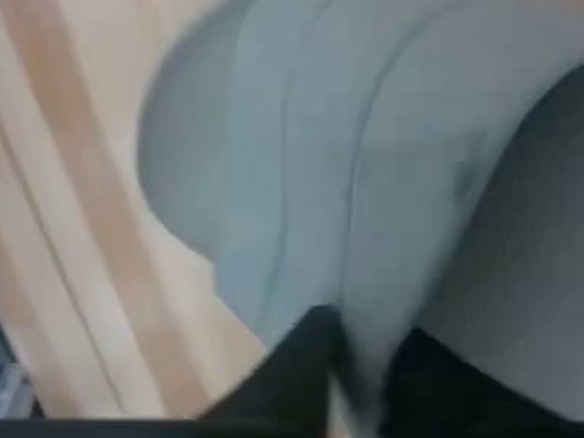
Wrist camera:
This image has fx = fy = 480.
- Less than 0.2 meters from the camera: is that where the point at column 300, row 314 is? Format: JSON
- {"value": true}
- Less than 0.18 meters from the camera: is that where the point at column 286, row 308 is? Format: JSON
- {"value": true}
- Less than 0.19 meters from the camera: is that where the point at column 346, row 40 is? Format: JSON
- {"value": true}
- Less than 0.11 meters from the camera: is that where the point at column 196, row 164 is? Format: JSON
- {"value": false}
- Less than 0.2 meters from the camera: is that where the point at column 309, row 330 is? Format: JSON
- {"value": true}
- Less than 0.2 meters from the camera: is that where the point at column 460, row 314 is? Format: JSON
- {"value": true}
